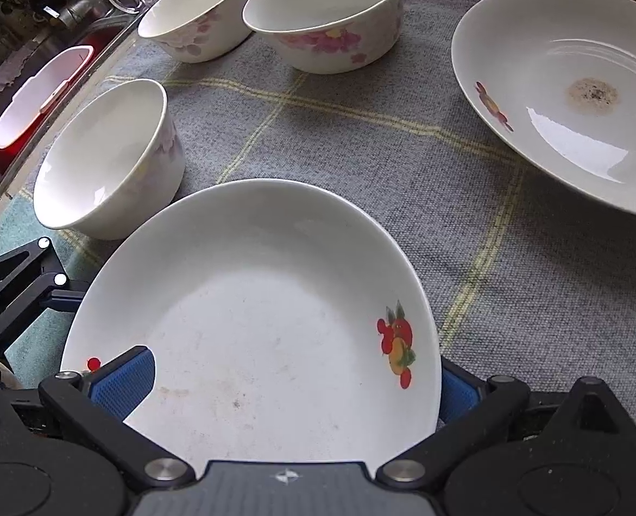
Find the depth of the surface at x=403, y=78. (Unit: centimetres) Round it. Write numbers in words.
Twenty-two centimetres.
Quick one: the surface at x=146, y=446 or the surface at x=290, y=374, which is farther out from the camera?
The surface at x=290, y=374.
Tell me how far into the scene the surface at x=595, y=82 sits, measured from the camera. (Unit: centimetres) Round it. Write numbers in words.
Eighteen centimetres.
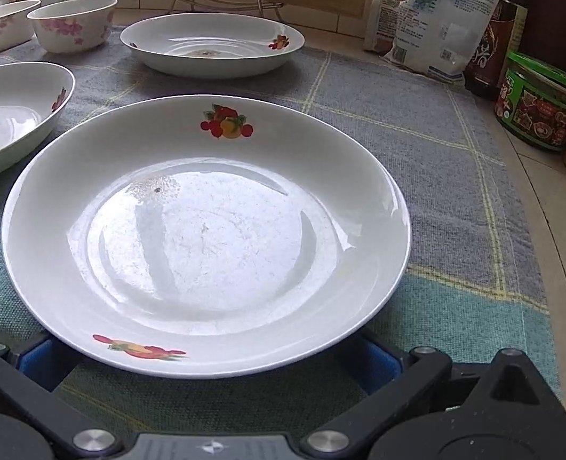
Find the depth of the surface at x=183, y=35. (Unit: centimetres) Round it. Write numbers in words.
Forty centimetres.
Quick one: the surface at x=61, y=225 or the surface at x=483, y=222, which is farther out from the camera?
The surface at x=483, y=222.
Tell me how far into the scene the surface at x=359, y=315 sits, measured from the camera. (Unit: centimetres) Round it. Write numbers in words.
Twelve centimetres.
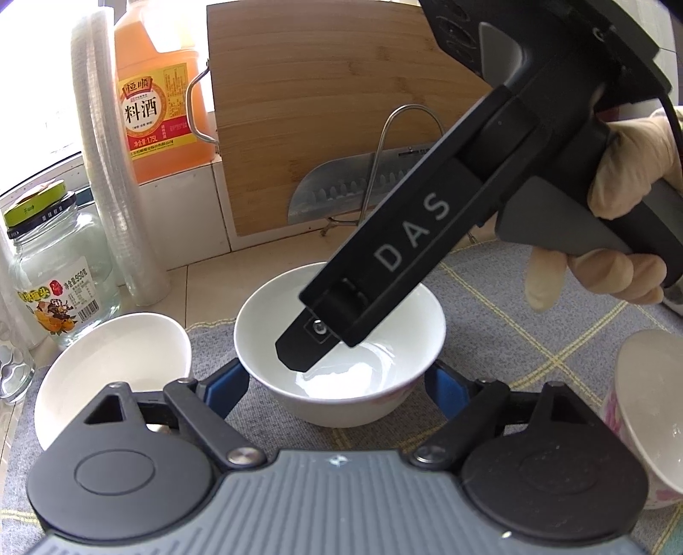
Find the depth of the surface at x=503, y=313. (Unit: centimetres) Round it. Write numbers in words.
Twenty-three centimetres.
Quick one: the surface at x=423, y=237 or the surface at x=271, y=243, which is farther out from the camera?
The surface at x=271, y=243.
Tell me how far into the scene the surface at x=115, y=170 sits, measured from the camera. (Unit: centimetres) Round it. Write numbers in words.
Twenty-two centimetres.
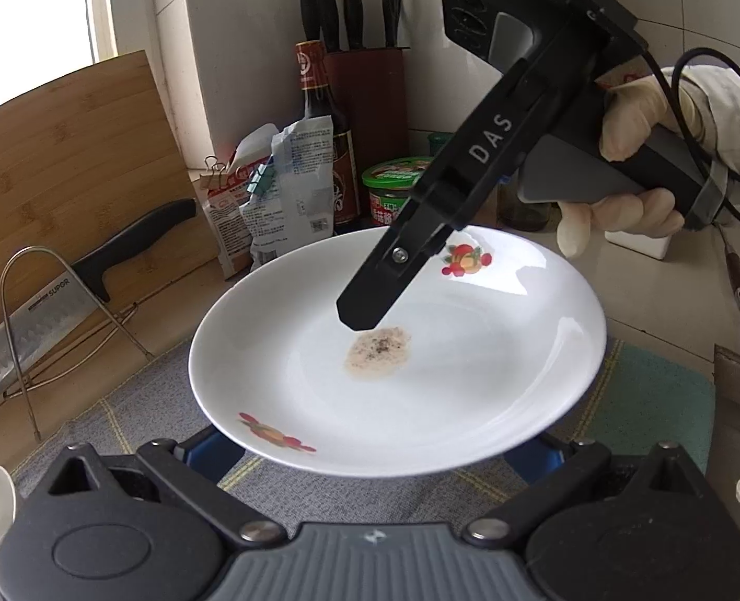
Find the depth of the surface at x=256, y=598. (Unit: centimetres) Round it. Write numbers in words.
Four centimetres.
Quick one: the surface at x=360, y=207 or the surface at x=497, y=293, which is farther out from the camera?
The surface at x=360, y=207.
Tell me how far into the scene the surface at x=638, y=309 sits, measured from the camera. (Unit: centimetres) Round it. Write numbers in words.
Thirty-one centimetres.
